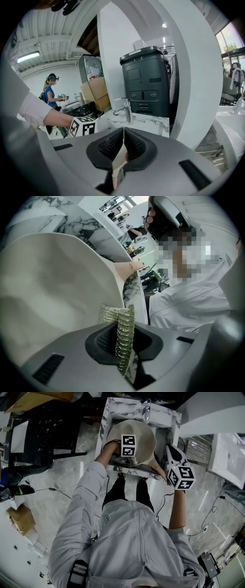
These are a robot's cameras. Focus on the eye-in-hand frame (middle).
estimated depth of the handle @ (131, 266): 15.5 cm.
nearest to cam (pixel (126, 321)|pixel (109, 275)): Pixel (126, 321).
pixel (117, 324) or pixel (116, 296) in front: Pixel (117, 324).
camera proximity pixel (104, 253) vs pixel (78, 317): Pixel (78, 317).
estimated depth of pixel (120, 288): 12.2 cm.
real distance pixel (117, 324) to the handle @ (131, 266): 14.8 cm.
